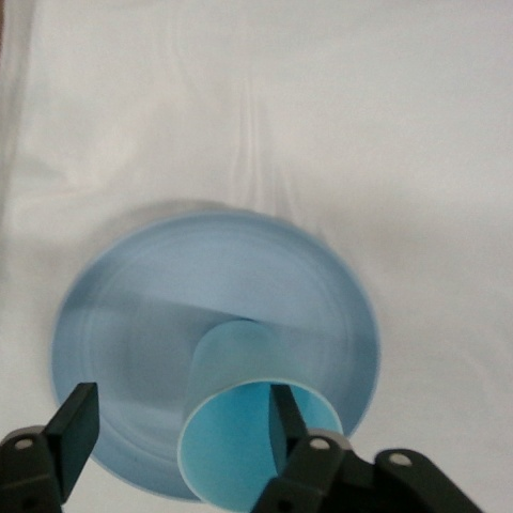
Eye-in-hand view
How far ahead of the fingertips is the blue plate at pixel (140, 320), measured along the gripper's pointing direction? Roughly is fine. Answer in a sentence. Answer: Moving straight along its axis, the tool tip reaches the level of the blue plate at pixel (140, 320) after 9 centimeters.
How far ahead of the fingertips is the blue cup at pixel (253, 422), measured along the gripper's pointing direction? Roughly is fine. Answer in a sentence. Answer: Moving straight along its axis, the tool tip reaches the level of the blue cup at pixel (253, 422) after 6 centimeters.
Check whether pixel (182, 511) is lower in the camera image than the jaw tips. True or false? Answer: True.
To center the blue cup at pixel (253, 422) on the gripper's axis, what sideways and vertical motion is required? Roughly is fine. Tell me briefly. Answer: It's 4 centimeters to the right and 3 centimeters down.
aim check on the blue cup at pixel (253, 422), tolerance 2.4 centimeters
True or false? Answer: false
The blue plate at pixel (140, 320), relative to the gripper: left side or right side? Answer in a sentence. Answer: From the hand's current position, the blue plate at pixel (140, 320) is to the left.
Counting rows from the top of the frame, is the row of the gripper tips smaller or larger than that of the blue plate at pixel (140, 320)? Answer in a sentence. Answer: The row number is larger for the gripper tips.
